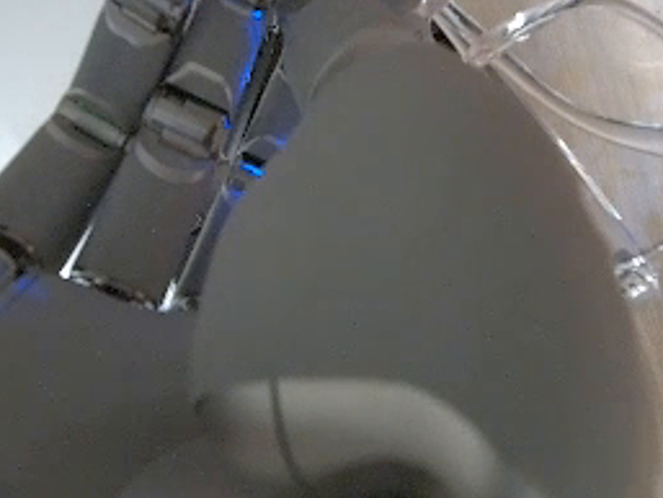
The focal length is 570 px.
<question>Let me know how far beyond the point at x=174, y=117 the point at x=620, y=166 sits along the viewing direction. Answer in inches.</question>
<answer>around 12.8 inches</answer>
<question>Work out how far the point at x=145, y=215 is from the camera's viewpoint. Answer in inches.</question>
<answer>around 3.9 inches</answer>
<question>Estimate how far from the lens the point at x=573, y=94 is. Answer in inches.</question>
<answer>around 16.5 inches</answer>
